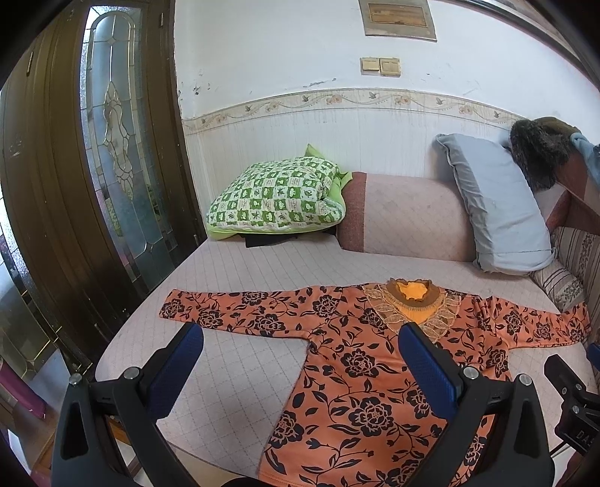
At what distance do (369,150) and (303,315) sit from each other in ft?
2.556

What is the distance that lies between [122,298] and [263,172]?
2.711ft

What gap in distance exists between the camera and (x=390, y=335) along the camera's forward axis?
0.457 m

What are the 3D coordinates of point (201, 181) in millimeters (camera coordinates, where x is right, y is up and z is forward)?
(-575, 445, 1226)

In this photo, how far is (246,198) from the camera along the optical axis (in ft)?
2.460

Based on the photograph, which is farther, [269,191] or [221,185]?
[221,185]

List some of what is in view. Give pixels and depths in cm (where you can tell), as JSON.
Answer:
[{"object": "green checked folded blanket", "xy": [278, 195], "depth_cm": 70.1}, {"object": "dark glazed door", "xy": [75, 187]}, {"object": "quilted pink mattress", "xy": [233, 371], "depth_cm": 40.7}, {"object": "grey pillow", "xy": [495, 206]}, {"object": "pink bolster", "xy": [405, 214], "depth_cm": 71.9}]

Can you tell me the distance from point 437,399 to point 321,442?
0.300 m

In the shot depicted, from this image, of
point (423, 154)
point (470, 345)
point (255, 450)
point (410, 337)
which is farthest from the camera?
point (423, 154)

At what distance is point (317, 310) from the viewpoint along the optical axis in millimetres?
534

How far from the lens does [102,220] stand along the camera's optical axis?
2.252 feet

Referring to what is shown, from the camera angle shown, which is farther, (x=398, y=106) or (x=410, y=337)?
(x=398, y=106)

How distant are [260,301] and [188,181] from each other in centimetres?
93.1

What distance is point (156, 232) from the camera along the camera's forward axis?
39.43 inches

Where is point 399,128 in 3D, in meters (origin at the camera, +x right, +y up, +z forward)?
(0.431, 0.550, 0.811)

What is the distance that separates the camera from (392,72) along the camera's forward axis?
0.682 metres

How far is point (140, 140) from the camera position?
790 mm

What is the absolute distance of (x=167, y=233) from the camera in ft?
3.512
